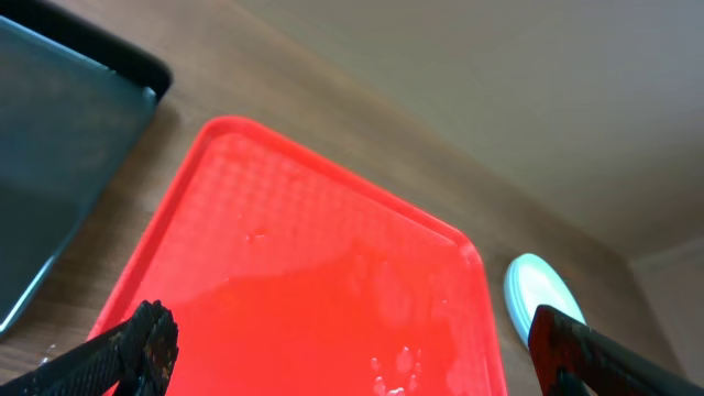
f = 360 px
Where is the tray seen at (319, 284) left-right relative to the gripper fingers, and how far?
To be in line with the tray seen at (319, 284), the fingertips should slide 0.032 m to the left.
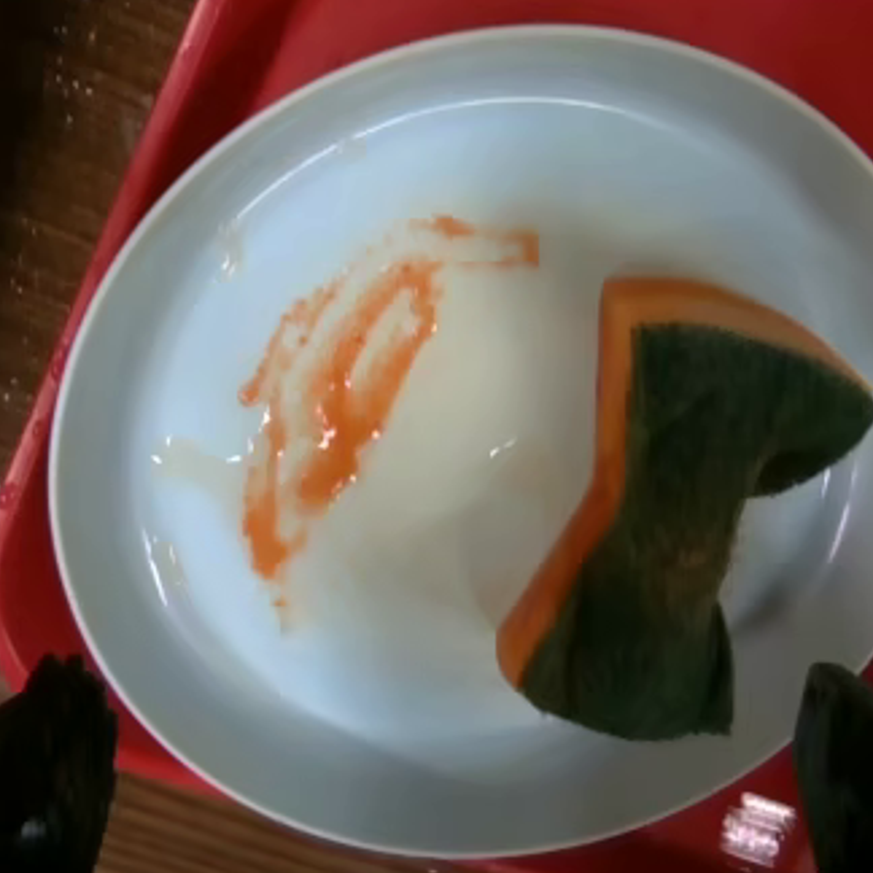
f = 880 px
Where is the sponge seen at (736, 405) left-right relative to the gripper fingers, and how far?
To be in line with the sponge seen at (736, 405), the fingertips should slide 0.052 m to the right.
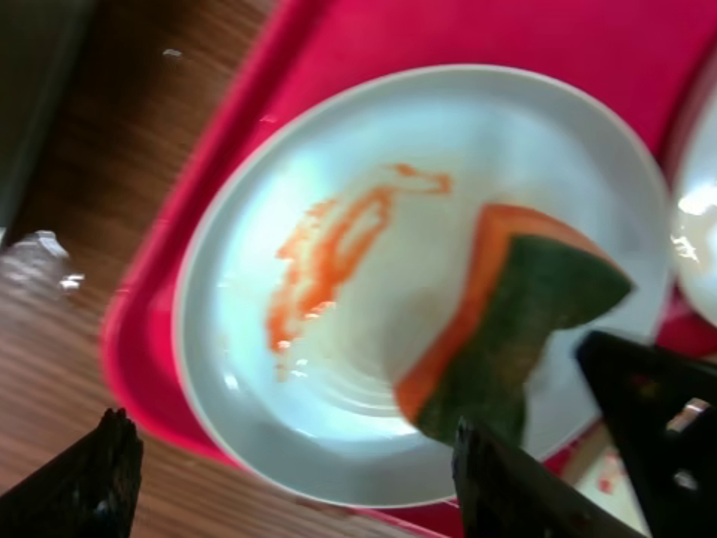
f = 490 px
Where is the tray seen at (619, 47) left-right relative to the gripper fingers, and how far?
To be in line with the tray seen at (619, 47), the fingertips should slide 0.109 m to the right.
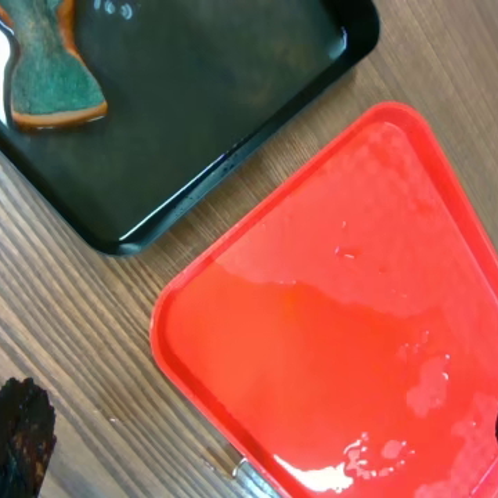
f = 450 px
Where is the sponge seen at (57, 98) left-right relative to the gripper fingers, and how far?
To be in line with the sponge seen at (57, 98), the fingertips should slide 0.123 m to the left.
